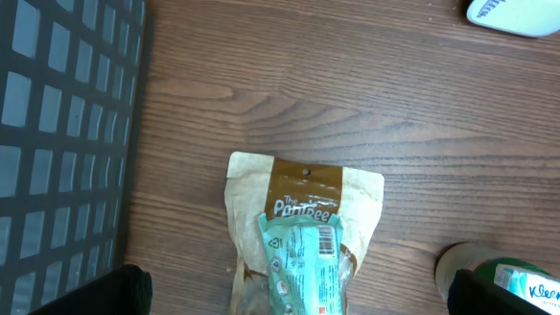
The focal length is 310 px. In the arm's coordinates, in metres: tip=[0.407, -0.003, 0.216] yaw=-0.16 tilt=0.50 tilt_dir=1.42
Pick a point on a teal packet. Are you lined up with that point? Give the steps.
Teal packet: pixel (302, 239)
Going straight down, the gripper lands at: (296, 220)
Gap right in the image ≈ 0.006 m
Gap up in the image ≈ -0.015 m
Image right, in the arm's axes = (cos(yaw), sin(yaw)) = (cos(-0.16), sin(-0.16)) = (0.987, -0.159)
Image up, in the arm's axes = (-sin(yaw), cos(yaw)) = (0.159, 0.987)
Move = gap right × image right + gap up × image up = 0.006 × (0.987, -0.159) + (-0.015) × (0.159, 0.987) = (0.004, -0.016) m
New position = tip + move = (0.407, -0.003) + (0.004, -0.016) = (0.411, -0.019) m
Length of the move = √(0.004² + (-0.016)²) = 0.016 m
Lined up (within 0.02 m)? 0.016 < 0.02, so yes
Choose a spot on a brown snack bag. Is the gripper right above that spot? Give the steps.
Brown snack bag: pixel (279, 187)
Going straight down, the gripper lands at: (296, 220)
Gap right in the image ≈ -0.017 m
Gap up in the image ≈ 0.028 m
Image right, in the arm's axes = (cos(yaw), sin(yaw)) = (cos(-0.16), sin(-0.16)) = (0.987, -0.159)
Image up, in the arm's axes = (-sin(yaw), cos(yaw)) = (0.159, 0.987)
Move = gap right × image right + gap up × image up = -0.017 × (0.987, -0.159) + 0.028 × (0.159, 0.987) = (-0.012, 0.030) m
New position = tip + move = (0.407, -0.003) + (-0.012, 0.030) = (0.395, 0.027) m
Length of the move = √((-0.012)² + 0.030²) = 0.032 m
Lined up (within 0.02 m)? 0.032 ≥ 0.02, so no
